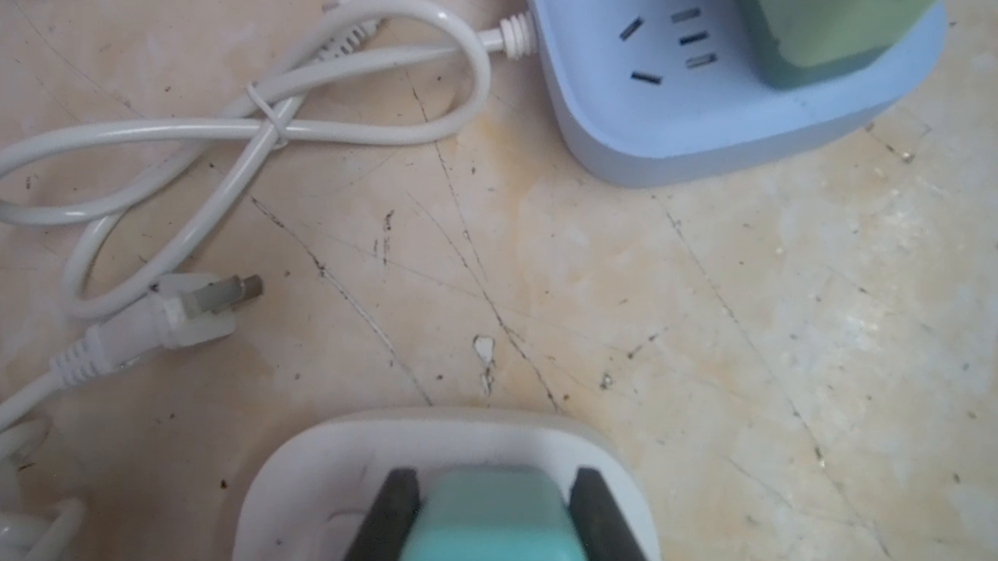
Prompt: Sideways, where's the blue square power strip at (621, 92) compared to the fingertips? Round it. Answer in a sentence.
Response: Taken left-right from the claw, the blue square power strip at (621, 92) is located 3 cm right.

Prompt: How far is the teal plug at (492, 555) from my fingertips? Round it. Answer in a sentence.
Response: Distance from the claw tips to the teal plug at (492, 555) is estimated at 3 cm.

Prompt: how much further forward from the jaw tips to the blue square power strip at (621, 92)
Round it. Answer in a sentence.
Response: The fingertips would draw level with the blue square power strip at (621, 92) after a forward move of 7 cm.

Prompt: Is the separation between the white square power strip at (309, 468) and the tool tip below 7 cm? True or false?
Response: True

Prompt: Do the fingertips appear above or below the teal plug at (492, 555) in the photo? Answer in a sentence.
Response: In the photo, the fingertips are above the teal plug at (492, 555).

